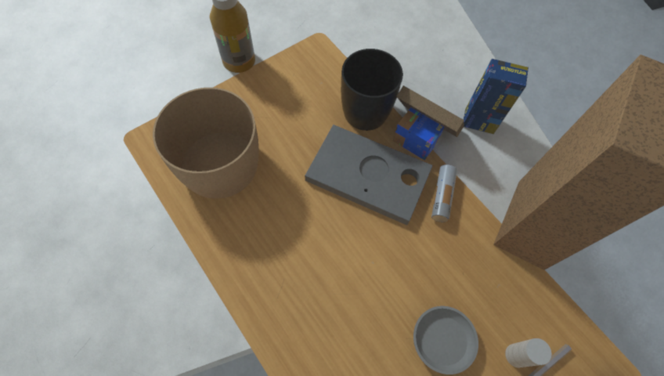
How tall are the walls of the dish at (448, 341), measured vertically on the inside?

about 1.0 centimeters

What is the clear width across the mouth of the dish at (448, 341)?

about 6.4 centimeters

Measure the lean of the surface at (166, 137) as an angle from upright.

about 3 deg

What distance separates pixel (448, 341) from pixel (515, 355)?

about 6.7 centimeters

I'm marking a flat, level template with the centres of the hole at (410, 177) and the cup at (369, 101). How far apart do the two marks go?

about 11.7 centimeters

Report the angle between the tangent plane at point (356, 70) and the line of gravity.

about 3 deg

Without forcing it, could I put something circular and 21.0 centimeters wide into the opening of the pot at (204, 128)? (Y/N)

N

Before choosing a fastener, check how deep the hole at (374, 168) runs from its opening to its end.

about 0.4 centimeters

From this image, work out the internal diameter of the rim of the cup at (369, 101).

about 6.9 centimeters

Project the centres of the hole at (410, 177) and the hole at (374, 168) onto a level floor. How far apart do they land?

about 4.6 centimeters

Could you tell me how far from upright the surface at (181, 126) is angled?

about 5 deg

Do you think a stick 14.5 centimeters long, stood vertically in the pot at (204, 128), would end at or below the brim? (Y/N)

N

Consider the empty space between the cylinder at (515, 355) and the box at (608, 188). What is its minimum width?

about 9.4 centimeters

